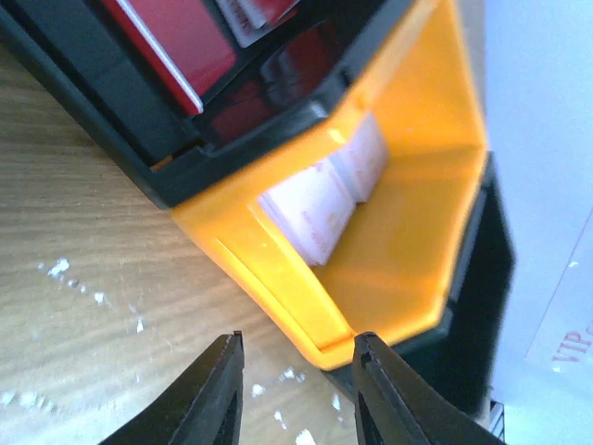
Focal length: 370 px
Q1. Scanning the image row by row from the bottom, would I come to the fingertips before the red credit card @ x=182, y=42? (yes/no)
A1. Yes.

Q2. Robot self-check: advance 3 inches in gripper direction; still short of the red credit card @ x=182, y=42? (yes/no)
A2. yes

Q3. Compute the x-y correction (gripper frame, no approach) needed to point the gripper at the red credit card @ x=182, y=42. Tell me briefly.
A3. 2.0 inches left and 3.0 inches up, then it's aligned.

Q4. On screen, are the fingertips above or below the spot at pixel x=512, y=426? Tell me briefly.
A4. The fingertips appear above the spot at pixel x=512, y=426 in the shot.

